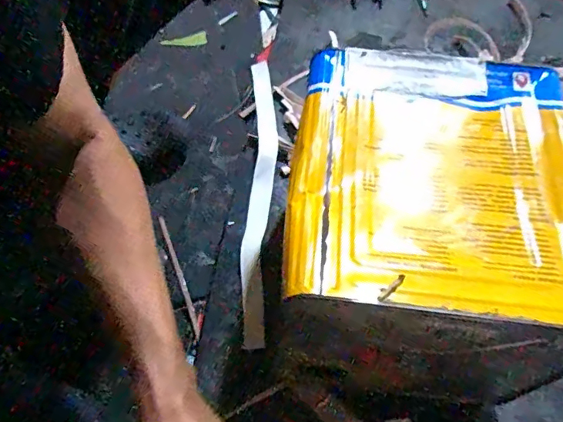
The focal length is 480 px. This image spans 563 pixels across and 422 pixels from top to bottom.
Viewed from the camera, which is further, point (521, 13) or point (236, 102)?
point (521, 13)

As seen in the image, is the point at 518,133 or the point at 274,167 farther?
the point at 274,167

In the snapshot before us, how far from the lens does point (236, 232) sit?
619 millimetres

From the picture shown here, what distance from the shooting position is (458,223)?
0.374 metres

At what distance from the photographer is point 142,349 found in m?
0.333

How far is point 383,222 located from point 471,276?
0.240 feet

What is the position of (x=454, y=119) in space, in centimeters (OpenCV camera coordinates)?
(15.2, -8.0, 43.1)

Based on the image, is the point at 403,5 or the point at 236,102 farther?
the point at 403,5

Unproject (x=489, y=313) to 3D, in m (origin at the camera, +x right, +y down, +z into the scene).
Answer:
(0.139, 0.068, 0.329)

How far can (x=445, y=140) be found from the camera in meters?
0.420

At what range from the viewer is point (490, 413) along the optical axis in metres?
0.494

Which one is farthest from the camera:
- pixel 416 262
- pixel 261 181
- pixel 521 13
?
pixel 521 13

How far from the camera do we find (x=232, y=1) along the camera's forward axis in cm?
85.8

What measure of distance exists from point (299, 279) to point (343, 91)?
0.628ft

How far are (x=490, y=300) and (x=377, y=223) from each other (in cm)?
9.4

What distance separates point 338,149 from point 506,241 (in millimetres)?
147

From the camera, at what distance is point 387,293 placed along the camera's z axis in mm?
330

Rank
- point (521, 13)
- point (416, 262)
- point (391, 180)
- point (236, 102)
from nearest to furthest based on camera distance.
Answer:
point (416, 262)
point (391, 180)
point (236, 102)
point (521, 13)

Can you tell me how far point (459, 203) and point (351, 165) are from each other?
3.53 inches

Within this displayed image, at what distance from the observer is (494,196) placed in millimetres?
389

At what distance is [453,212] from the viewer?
0.380 m

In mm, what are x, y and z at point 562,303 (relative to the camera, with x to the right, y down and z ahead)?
(188, 62, 332)

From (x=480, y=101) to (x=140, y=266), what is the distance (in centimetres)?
32.7
